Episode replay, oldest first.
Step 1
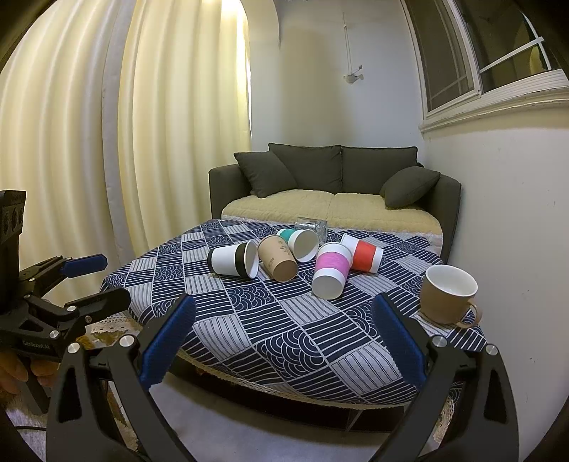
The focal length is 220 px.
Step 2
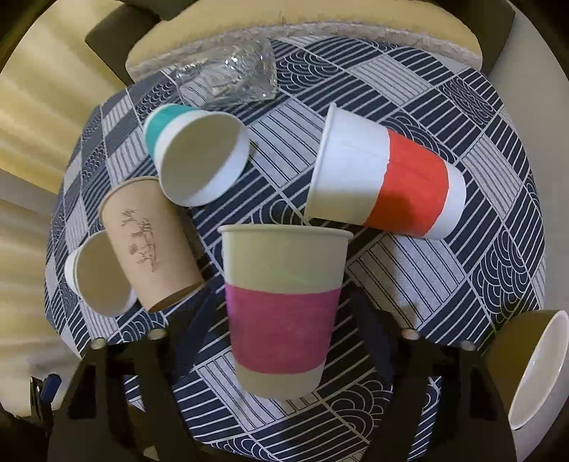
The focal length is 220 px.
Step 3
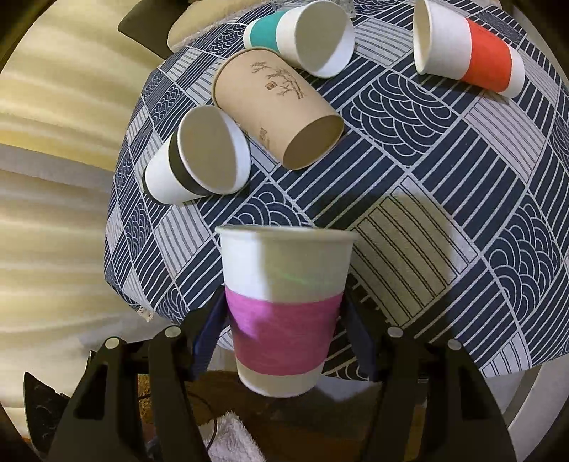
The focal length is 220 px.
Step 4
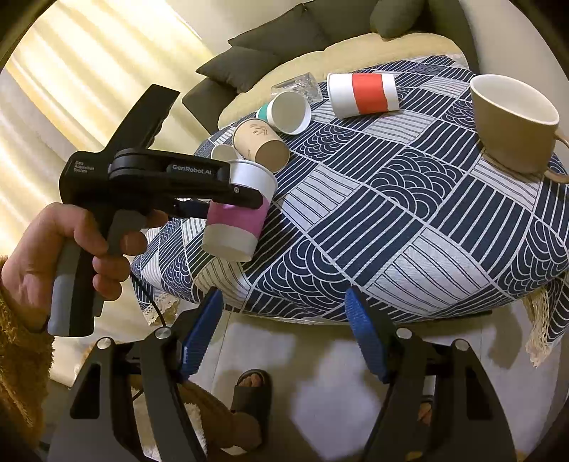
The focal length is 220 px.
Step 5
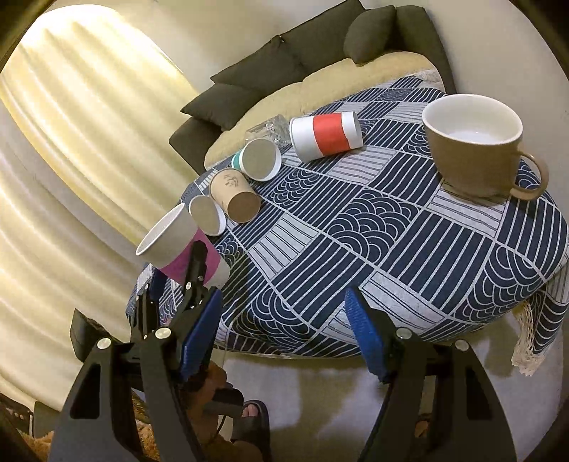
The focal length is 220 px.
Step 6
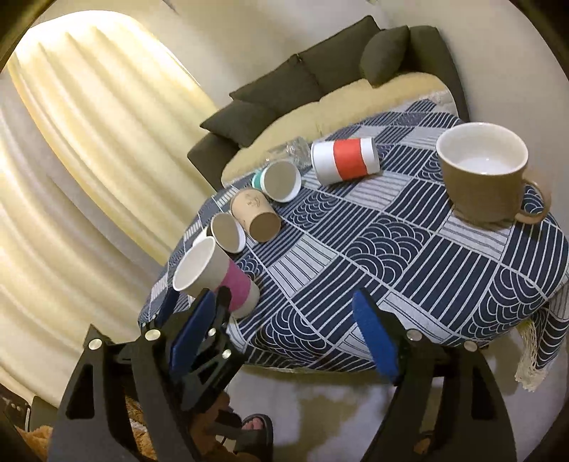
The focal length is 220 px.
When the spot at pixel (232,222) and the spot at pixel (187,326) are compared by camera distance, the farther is the spot at pixel (232,222).
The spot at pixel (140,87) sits 0.97 metres from the camera.
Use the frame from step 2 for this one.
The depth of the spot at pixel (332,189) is 0.10 metres.
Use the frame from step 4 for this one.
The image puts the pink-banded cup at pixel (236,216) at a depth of 0.20 metres.
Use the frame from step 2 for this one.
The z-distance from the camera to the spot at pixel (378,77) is 0.17 metres.
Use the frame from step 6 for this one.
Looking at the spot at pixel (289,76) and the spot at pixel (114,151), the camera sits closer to the spot at pixel (114,151).
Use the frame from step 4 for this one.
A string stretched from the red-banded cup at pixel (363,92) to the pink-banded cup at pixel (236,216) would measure 0.22 metres.
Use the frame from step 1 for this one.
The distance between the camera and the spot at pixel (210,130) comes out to 1.35 metres.
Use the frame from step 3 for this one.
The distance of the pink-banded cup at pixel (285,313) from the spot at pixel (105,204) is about 0.85 metres.
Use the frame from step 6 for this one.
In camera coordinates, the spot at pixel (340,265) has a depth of 0.22 metres.
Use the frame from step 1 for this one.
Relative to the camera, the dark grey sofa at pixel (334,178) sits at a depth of 1.42 metres.
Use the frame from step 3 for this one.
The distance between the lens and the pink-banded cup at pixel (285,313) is 0.09 metres.
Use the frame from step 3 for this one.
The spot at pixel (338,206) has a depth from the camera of 0.15 metres.
